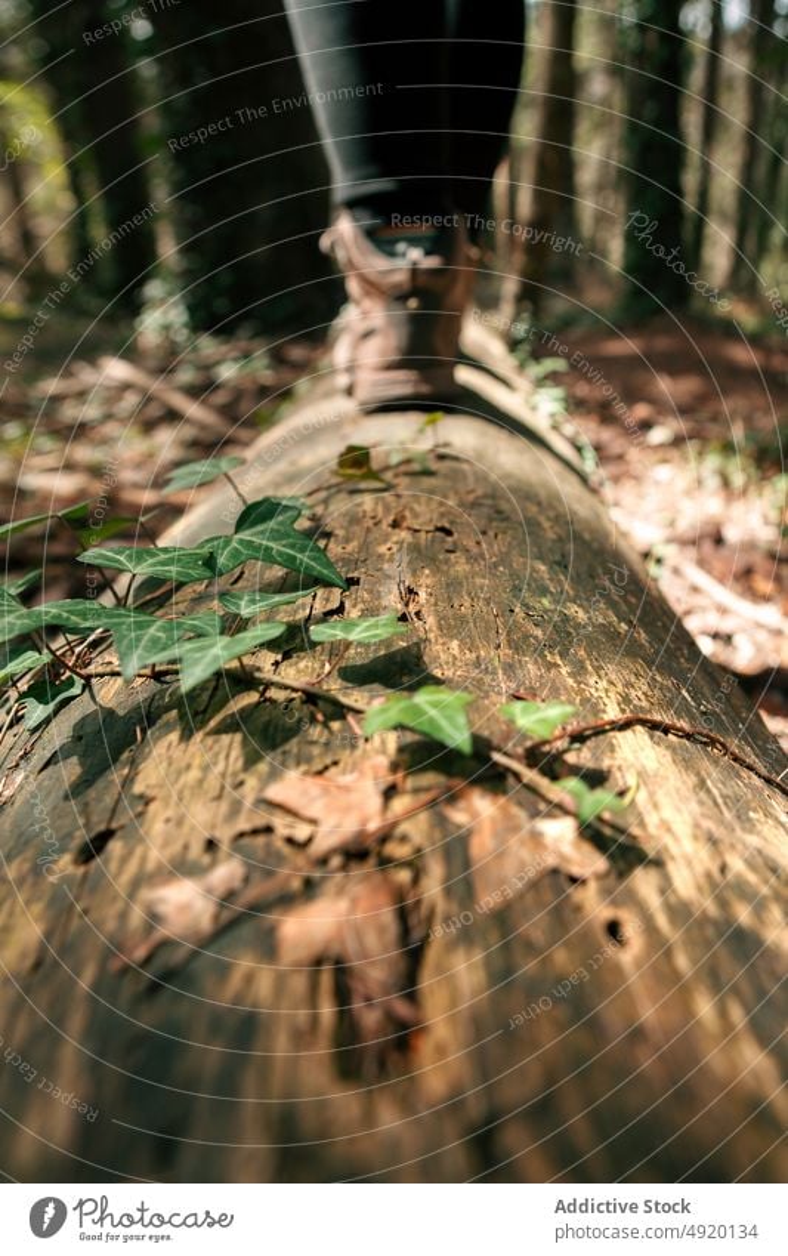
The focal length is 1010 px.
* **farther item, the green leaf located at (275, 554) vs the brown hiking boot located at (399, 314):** the brown hiking boot
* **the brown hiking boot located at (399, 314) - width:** 86 millimeters
